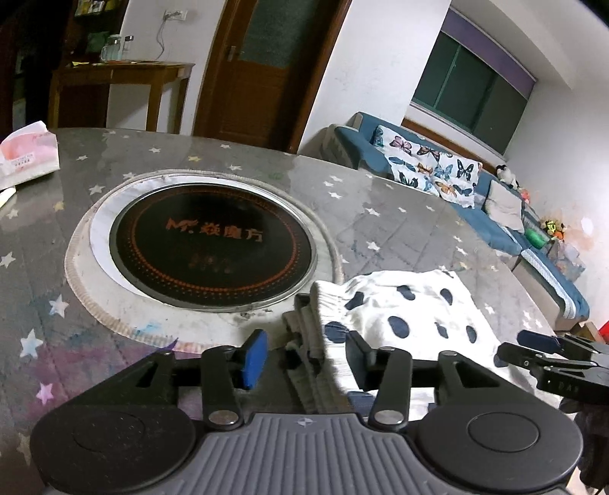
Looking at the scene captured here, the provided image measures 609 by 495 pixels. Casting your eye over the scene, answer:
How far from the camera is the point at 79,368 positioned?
139 millimetres

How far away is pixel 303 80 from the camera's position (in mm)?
1951

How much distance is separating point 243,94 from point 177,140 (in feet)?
6.19

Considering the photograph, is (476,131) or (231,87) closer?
(231,87)

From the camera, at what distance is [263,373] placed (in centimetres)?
19.5

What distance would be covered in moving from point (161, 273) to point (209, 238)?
0.247 feet

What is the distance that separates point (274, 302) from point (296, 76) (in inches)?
90.88

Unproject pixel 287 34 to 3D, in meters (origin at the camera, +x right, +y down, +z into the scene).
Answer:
(-0.152, -1.865, 1.683)

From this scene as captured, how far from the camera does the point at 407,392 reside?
71 mm

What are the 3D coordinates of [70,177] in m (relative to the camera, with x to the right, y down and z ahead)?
(-0.350, -0.135, 0.295)

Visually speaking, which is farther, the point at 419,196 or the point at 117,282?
the point at 419,196

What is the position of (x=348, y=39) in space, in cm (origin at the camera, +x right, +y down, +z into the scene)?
(31.3, -169.8, 157.9)

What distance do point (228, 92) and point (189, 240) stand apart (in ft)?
7.26

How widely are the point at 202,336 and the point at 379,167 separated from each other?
1.46 metres

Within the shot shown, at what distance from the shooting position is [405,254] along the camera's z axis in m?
0.40

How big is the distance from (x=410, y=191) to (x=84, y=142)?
0.76 metres

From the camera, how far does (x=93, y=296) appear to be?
0.613 feet

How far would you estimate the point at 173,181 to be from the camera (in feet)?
1.21

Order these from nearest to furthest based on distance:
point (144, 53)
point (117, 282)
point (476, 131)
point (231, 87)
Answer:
point (117, 282)
point (144, 53)
point (231, 87)
point (476, 131)

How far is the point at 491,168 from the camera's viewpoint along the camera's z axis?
2618mm

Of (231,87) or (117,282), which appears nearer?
(117,282)

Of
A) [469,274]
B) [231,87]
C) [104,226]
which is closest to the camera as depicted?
[104,226]

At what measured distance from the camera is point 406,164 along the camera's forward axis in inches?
77.61
